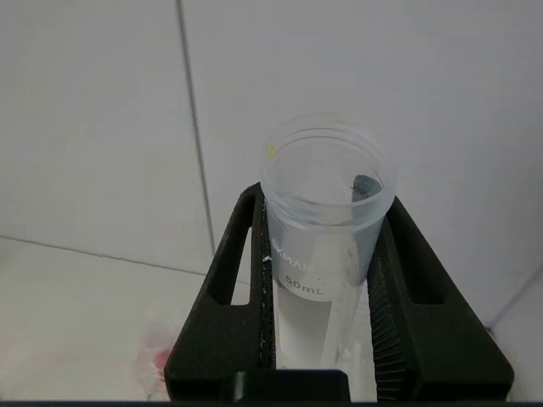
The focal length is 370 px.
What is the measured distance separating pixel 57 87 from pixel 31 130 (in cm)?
8.3

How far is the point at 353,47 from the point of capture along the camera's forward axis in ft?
0.961

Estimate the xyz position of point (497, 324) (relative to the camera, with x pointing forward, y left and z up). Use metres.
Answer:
(0.488, -0.310, -0.166)

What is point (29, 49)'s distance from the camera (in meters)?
0.359

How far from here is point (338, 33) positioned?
28.8 centimetres

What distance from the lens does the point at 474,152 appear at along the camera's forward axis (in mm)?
331

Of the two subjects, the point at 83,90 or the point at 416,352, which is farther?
the point at 83,90

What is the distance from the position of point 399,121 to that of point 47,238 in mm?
546

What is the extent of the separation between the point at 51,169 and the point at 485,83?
483 mm

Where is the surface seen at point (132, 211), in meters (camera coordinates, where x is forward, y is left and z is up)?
(0.493, 0.184, -0.010)

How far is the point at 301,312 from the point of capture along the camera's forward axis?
162 millimetres

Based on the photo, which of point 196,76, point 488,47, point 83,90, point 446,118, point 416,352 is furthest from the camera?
point 83,90

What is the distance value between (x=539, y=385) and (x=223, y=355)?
17.67 inches

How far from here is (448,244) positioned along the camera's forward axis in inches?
16.35

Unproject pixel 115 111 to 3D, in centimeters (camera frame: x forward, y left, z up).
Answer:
(38.6, 16.1, 9.5)

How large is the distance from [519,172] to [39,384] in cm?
57.7

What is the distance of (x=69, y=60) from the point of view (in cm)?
35.7

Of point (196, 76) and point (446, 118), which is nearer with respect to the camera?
point (446, 118)

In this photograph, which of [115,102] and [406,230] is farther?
[115,102]

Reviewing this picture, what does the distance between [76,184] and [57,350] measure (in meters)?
0.213

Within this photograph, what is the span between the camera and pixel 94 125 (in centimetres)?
40.6

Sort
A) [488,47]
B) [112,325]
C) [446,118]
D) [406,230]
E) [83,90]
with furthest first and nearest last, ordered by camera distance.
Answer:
1. [112,325]
2. [83,90]
3. [446,118]
4. [488,47]
5. [406,230]

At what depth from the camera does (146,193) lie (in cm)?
46.2
